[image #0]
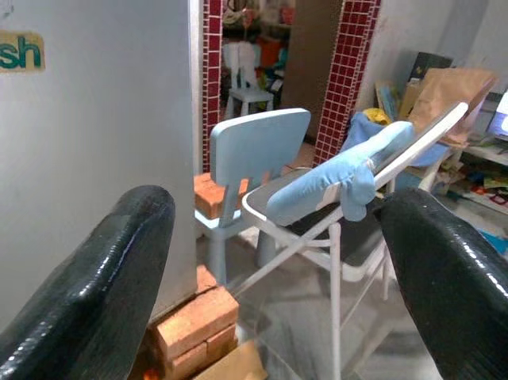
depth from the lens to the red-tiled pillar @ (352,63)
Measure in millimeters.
1497 mm
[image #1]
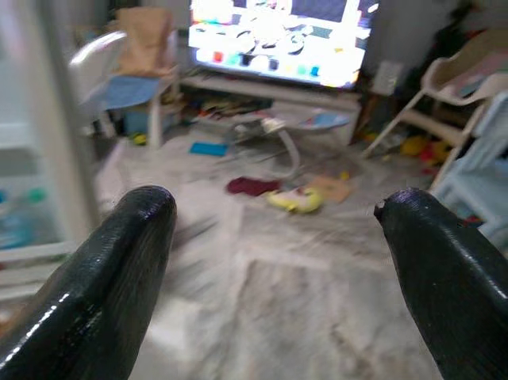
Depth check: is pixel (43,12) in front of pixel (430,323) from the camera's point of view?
Nope
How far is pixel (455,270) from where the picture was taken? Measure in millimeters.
67 mm
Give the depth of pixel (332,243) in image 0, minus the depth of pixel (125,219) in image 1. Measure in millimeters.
600 mm
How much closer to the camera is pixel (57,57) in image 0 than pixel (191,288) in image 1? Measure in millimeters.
628 mm
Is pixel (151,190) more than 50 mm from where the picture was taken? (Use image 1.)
Yep
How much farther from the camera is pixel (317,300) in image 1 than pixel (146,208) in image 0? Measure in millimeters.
963 mm
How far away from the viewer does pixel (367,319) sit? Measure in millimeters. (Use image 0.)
997 mm
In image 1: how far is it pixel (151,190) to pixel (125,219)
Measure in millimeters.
22 mm
